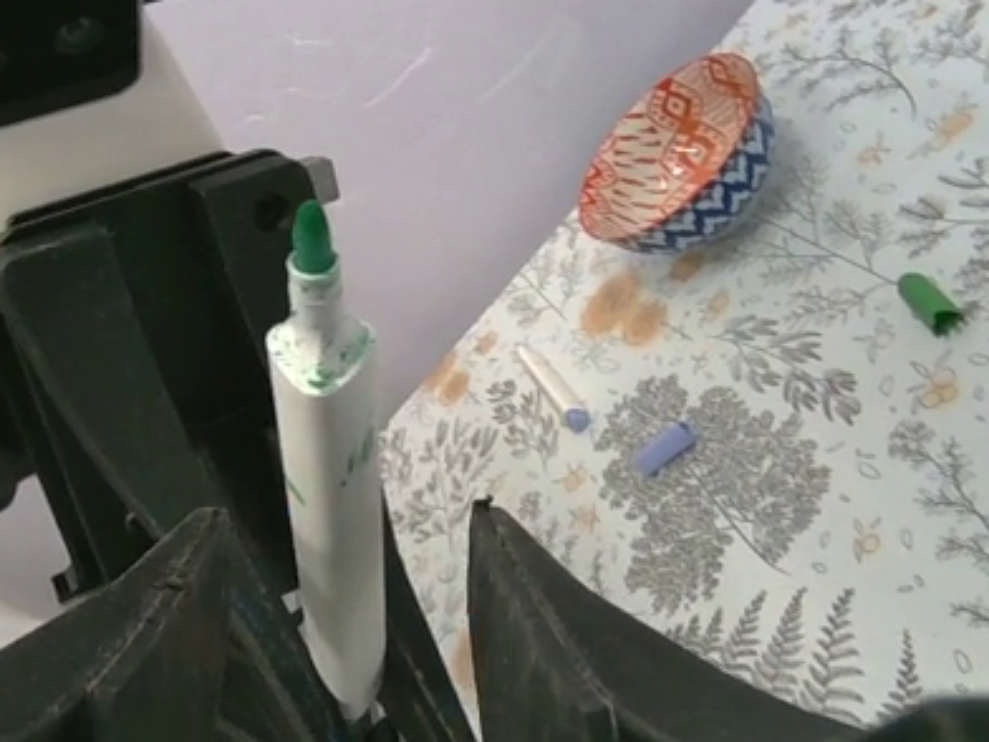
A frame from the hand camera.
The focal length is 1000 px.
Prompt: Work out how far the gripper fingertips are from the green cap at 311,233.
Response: 5.7 centimetres.

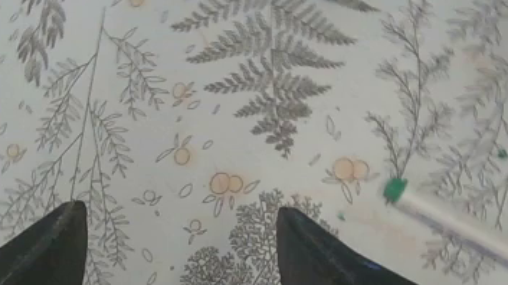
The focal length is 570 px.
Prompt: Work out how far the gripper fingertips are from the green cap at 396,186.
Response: 14.9 centimetres.

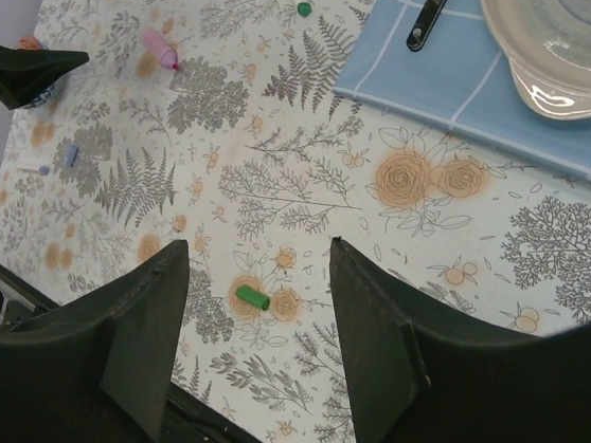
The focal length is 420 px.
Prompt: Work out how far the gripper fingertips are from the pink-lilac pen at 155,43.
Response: 42.4 centimetres.

